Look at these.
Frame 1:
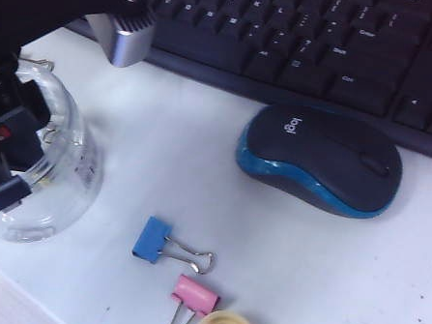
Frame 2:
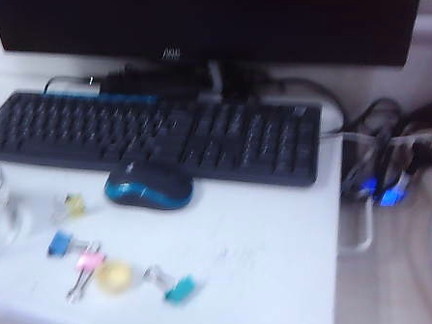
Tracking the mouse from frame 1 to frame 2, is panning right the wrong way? Yes.
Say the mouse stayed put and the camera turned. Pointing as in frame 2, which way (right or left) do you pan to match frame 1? Left.
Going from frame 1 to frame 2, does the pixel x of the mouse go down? Yes.
